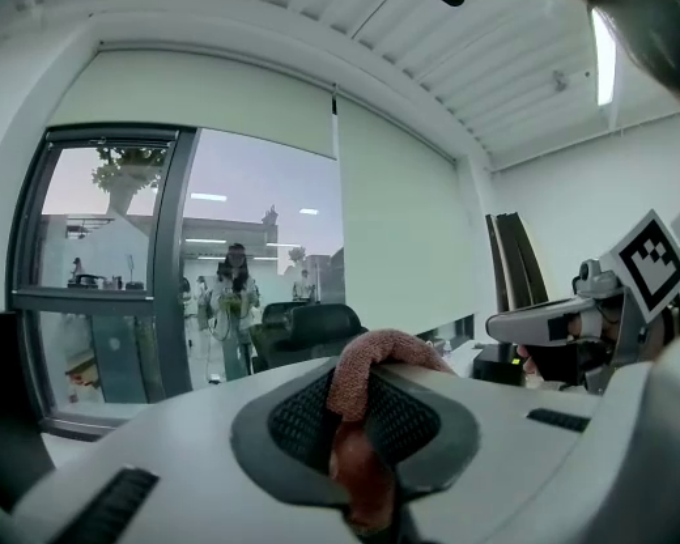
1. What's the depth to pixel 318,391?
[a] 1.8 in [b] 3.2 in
b
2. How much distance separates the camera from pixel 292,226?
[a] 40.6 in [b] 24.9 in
a
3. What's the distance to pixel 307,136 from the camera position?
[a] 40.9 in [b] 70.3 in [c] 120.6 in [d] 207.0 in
a
